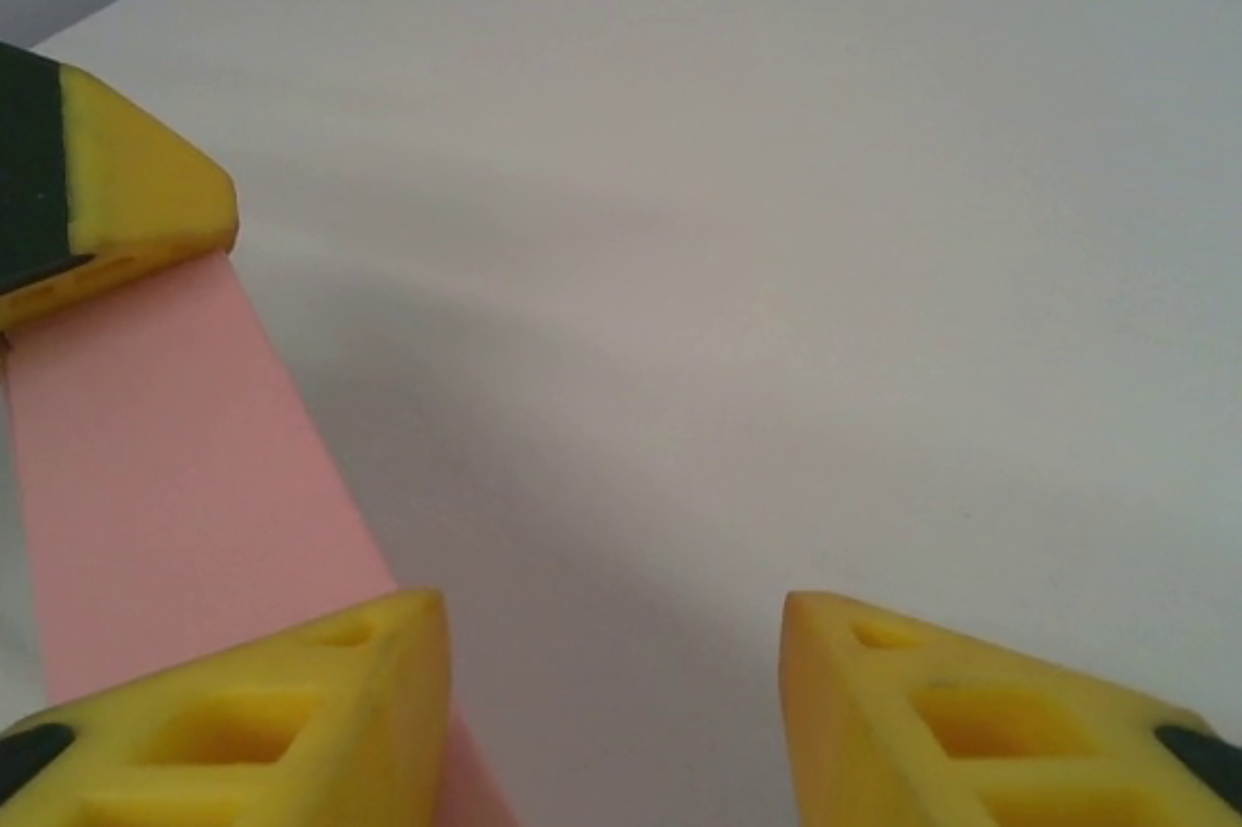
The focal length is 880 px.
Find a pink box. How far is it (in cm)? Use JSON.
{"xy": [161, 476], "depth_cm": 13.2}
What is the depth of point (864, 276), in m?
0.28
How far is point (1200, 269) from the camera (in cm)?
25.7
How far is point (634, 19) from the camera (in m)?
0.45
